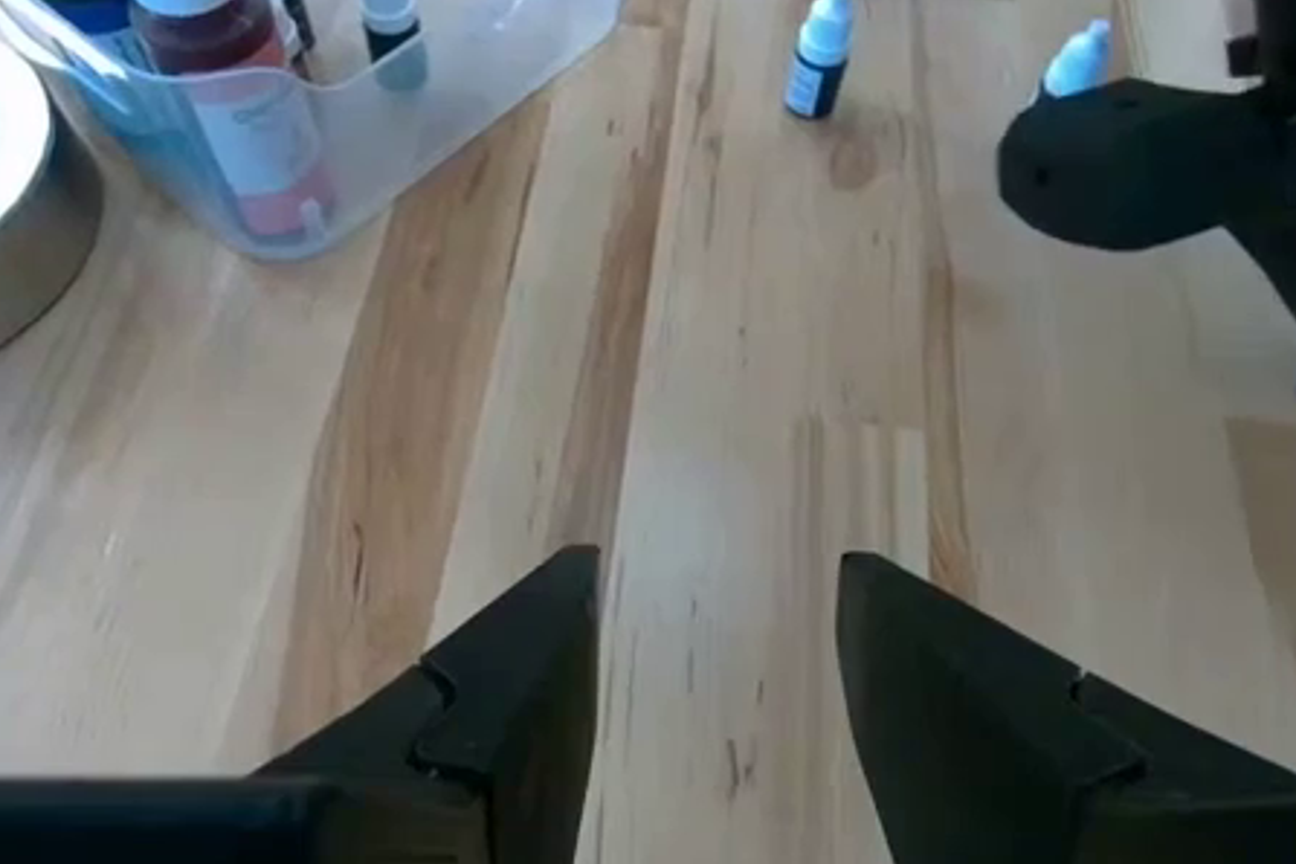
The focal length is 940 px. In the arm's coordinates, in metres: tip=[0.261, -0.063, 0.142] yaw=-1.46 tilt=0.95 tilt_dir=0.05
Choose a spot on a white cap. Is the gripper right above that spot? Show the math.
White cap: at (827, 24)
Spot straight below the gripper: (648, 845)
Offset right in the image ≈ 0.058 m
Offset up in the image ≈ 0.248 m
Image right, in the arm's axes = (cos(yaw), sin(yaw)) = (cos(-1.46), sin(-1.46)) = (0.111, -0.994)
Image up, in the arm's axes = (-sin(yaw), cos(yaw)) = (0.994, 0.111)
Move = offset right × image right + offset up × image up = 0.058 × (0.111, -0.994) + 0.248 × (0.994, 0.111) = (0.253, -0.030) m
Target = tip + move = (0.261, -0.063) + (0.253, -0.030) = (0.514, -0.093) m
Distance to move = √(0.253² + (-0.030)²) = 0.255 m
Lined up (within 0.02 m)? 0.255 ≥ 0.02, so no
